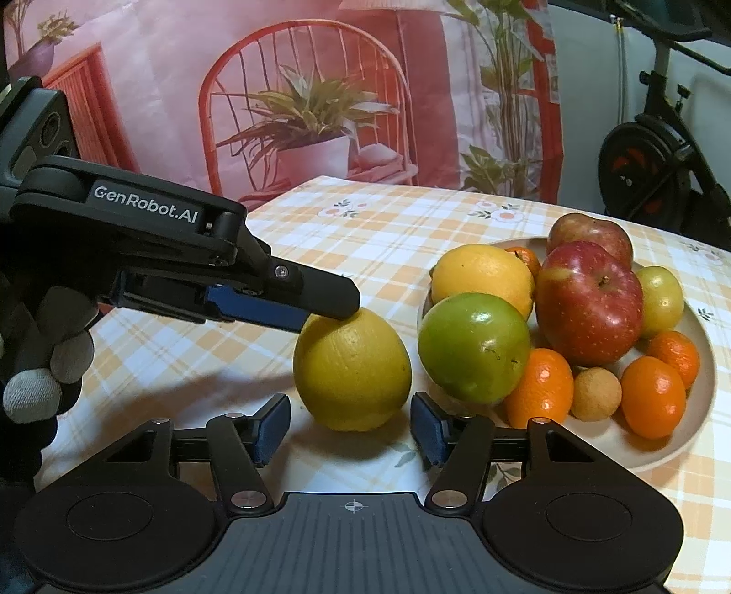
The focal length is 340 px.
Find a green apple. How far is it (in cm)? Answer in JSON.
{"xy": [473, 337], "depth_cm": 12.3}
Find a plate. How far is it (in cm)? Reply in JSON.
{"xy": [610, 436], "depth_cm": 12.6}
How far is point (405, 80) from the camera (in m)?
0.552
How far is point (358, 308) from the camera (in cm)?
14.3
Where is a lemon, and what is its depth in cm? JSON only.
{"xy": [351, 368], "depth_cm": 12.5}
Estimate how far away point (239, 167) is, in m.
0.554
